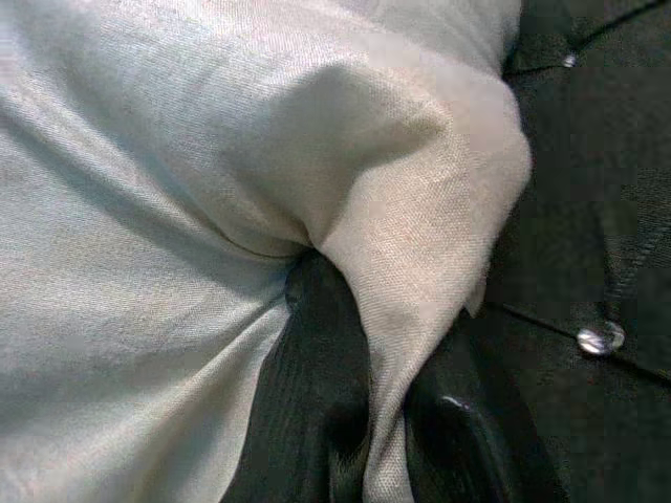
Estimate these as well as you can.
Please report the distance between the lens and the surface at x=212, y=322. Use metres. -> 0.089
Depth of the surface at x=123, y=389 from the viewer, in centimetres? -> 8.6
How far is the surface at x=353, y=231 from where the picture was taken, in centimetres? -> 7.0
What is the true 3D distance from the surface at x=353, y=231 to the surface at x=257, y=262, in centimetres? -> 2.8
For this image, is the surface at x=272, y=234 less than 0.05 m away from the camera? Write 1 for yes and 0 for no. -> 0
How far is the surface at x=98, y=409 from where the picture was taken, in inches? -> 3.4
